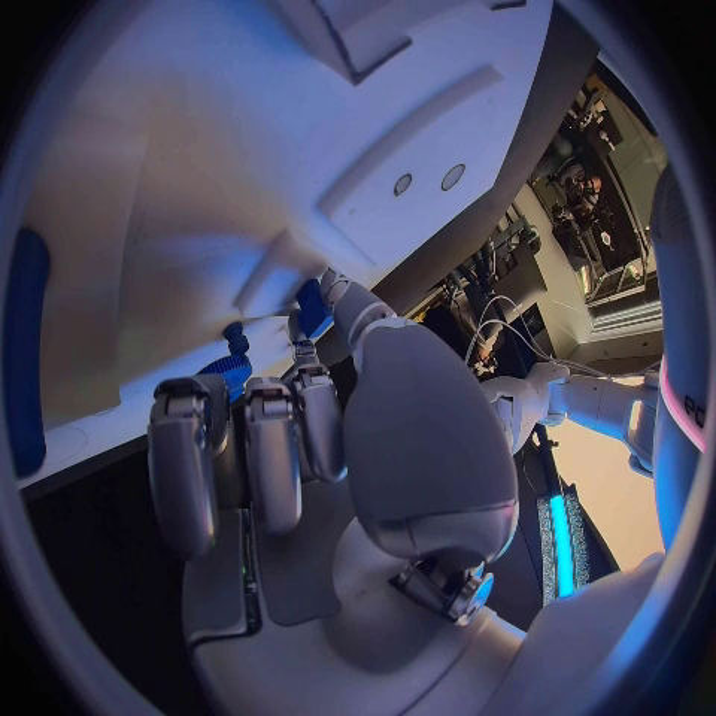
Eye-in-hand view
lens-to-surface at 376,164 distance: 7.5 cm.
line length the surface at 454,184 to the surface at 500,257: 134.8 cm.
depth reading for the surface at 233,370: 14.6 cm.
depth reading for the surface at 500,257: 104.2 cm.
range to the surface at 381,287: 26.1 cm.
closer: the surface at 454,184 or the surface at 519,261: The surface at 454,184.
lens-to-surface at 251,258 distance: 8.7 cm.
